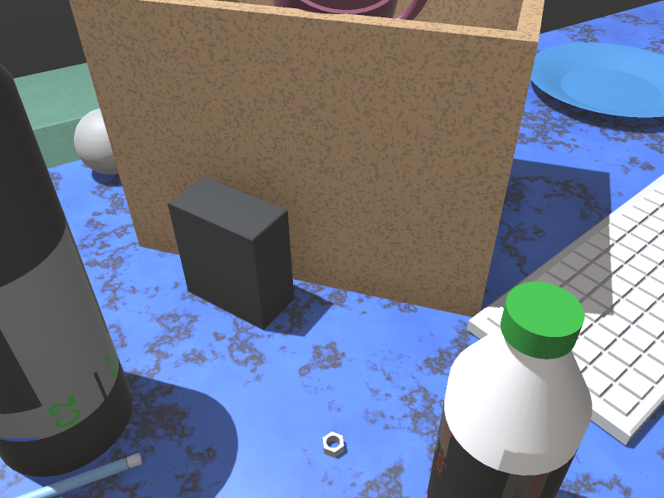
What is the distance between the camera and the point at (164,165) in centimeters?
About 47.1 centimeters from the camera.
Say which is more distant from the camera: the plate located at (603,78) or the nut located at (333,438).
The plate, I'd say.
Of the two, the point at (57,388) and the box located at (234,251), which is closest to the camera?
The point at (57,388) is closer.
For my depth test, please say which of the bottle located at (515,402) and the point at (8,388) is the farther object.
The point at (8,388) is further away.
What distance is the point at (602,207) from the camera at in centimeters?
About 57.9 centimeters from the camera.
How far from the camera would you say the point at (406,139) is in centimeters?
39.2 centimeters, roughly.
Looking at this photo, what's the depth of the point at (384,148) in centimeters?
Its depth is about 40.1 centimeters.
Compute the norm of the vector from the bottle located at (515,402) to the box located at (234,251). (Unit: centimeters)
Roughly 23.7 centimeters.
